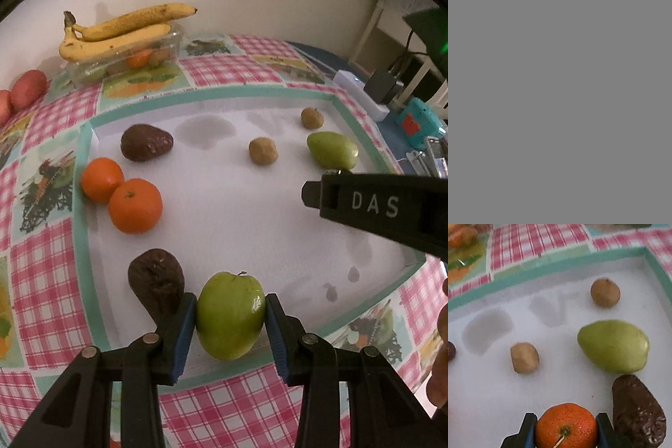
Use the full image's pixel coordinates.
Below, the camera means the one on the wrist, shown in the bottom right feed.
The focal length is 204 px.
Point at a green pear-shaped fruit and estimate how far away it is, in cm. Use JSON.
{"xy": [613, 345], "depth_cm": 12.9}
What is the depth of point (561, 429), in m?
0.10
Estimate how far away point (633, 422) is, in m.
0.12
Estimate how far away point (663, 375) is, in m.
0.15
